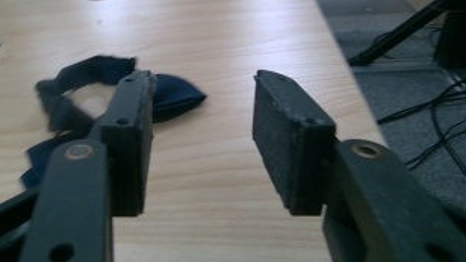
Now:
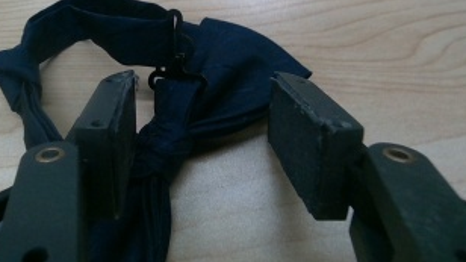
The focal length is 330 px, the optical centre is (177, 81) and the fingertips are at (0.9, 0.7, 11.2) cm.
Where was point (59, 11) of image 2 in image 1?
[79, 69]
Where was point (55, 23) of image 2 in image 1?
[76, 72]
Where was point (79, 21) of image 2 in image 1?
[90, 75]
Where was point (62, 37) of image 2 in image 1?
[81, 80]
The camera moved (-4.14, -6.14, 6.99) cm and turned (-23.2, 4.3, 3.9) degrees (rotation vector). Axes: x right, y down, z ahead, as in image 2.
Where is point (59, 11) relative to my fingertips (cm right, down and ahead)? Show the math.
In image 1: (79, 69)
Lens distortion: small
Without the rotation = (79, 69) rotated by (23.2, -4.3, -3.9) degrees = (34, -68)
Shift in y = -68 - 11 = -79 px
Pixels from centre = -68 - 81 = -149 px
Depth = (focal length · move down - pixels from centre · move ahead) / shift = (330 · (-6.14) - (-149) · 6.99) / (-79) = (-2026.2 - (-1041.51)) / (-79) = -984.69 / (-79) = 12.5 cm
Right of the camera = (x - centre x) · depth / focal length = (59 - 177) · 12.5 / 330 = -4.5 cm
Down from the camera = (y - centre y) · depth / focal length = (11 - 81) · 12.5 / 330 = -2.7 cm
From the fingertips = (right, down, depth) - fingertips = (-4.5, -2.7, 12.5) - (0.9, 0.7, 11.2) = (-5.4, -3.4, 1.3) cm
Between the fingers? no
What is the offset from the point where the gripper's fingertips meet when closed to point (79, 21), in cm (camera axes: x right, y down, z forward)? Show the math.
In image 1: (90, 75)
Lens distortion: small
Without the rotation = (90, 75) rotated by (23.2, -4.3, -3.9) degrees = (48, -62)
Shift in y = -62 - 21 = -83 px
Pixels from centre = -62 - 81 = -143 px
Depth = (focal length · move down - pixels from centre · move ahead) / shift = (330 · (-6.14) - (-143) · 6.99) / (-83) = (-2026.2 - (-999.57)) / (-83) = -1026.63 / (-83) = 12.4 cm
Right of the camera = (x - centre x) · depth / focal length = (79 - 177) · 12.4 / 330 = -3.7 cm
Down from the camera = (y - centre y) · depth / focal length = (21 - 81) · 12.4 / 330 = -2.3 cm
From the fingertips = (right, down, depth) - fingertips = (-3.7, -2.3, 12.4) - (0.9, 0.7, 11.2) = (-4.6, -3.0, 1.2) cm
Between the fingers? no
